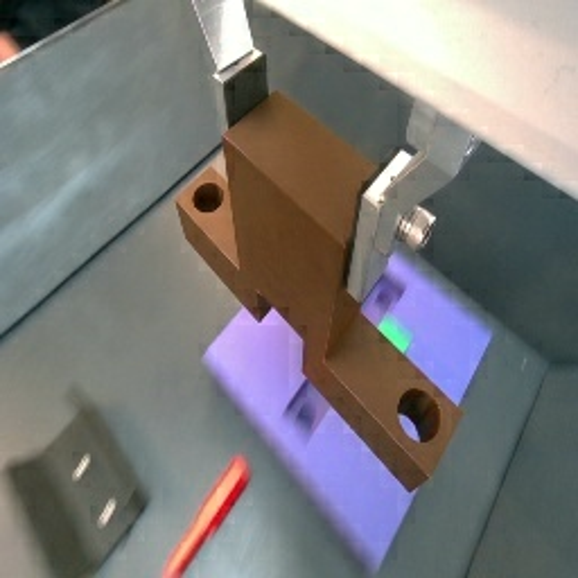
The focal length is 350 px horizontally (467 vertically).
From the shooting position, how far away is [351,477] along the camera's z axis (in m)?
0.332

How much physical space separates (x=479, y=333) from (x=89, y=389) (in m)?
0.463

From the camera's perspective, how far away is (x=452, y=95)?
0.217ft

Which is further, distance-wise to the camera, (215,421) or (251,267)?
(215,421)

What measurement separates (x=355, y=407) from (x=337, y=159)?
0.094 m

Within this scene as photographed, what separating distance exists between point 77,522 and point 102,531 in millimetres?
27

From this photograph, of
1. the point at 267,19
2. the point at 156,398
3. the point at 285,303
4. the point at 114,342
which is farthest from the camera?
the point at 267,19

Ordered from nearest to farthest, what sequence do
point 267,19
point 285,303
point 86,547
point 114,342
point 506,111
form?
point 506,111 < point 285,303 < point 86,547 < point 114,342 < point 267,19

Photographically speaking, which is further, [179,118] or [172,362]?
[179,118]

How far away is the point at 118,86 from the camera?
0.503 metres

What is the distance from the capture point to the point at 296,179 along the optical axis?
0.131 meters

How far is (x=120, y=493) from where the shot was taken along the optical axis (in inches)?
14.48

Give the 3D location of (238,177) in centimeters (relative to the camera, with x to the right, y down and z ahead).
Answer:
(-1.9, -3.5, 14.7)

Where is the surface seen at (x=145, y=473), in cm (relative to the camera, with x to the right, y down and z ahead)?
(-15.1, 15.3, 38.6)

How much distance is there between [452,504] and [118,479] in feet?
1.138

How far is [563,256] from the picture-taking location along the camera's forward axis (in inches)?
14.97

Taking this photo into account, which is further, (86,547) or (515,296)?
(515,296)

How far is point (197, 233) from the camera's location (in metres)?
0.225

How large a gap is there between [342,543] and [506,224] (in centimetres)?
32.7

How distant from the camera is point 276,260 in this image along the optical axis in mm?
159

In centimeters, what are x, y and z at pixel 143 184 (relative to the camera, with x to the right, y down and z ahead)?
(-21.1, -11.9, 53.3)

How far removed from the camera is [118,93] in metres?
0.504

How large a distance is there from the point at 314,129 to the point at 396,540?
1.117 feet
